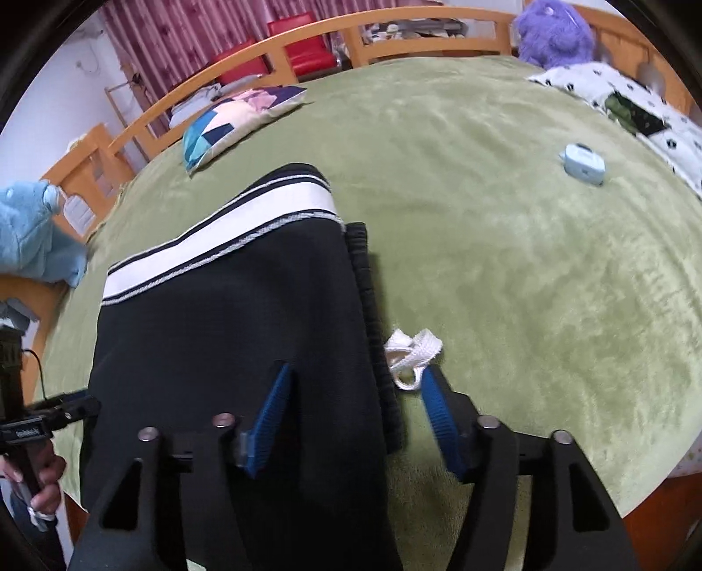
[request] Range to the pants near <228, 316>?
[reply] 15.3 centimetres
[request] Which is farther away in this picture, the white drawstring near <410, 356> or the spot at pixel <408, 213>?
[reply] the spot at pixel <408, 213>
[request] Find the distance between the spot at pixel <334, 127> and the camera.
[reply] 42.4 centimetres
[request] What depth would a depth sensor at the camera report for the spot at pixel <349, 173>?
[reply] 31.2 centimetres
[request] How far do you reckon the pants near <228, 316> is from the white drawstring near <410, 356>?
[reply] 11.1 centimetres
[request] Guess how far the spot at pixel <272, 426> is from the lens.
[reply] 8.3 centimetres
[request] How much farther off is the spot at pixel <148, 208> than the spot at pixel <531, 248>?
[reply] 33.2 centimetres
[request] How far does the camera sit from the spot at pixel <236, 162>?
[reply] 45.3 centimetres
